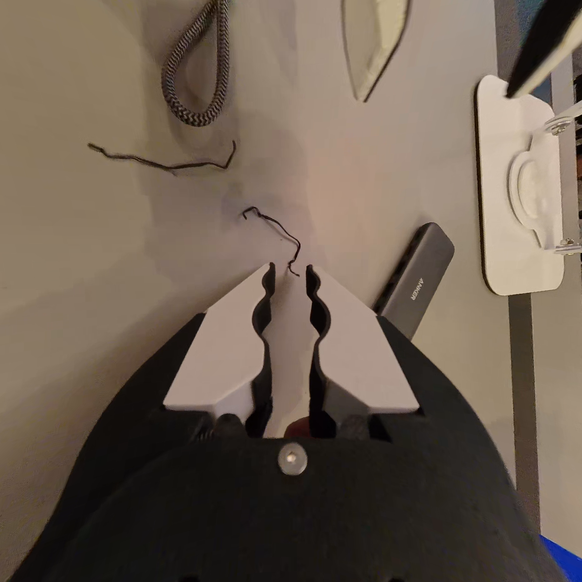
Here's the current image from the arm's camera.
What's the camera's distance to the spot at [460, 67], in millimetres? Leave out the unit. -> 237
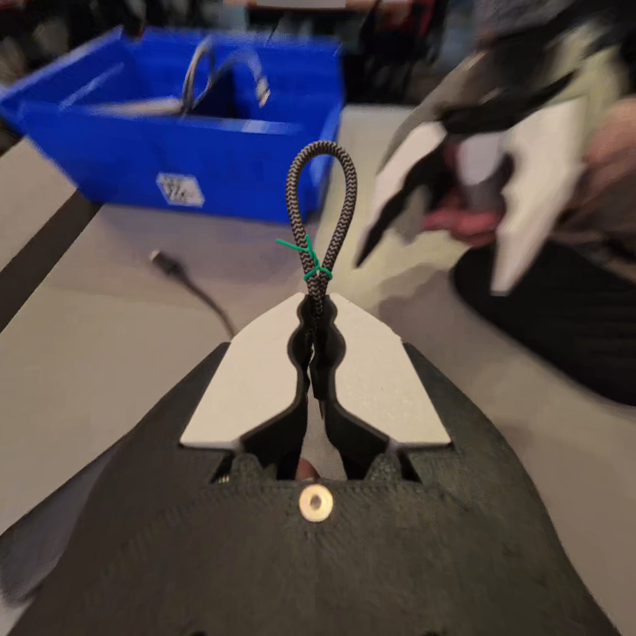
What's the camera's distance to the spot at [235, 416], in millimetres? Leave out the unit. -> 69
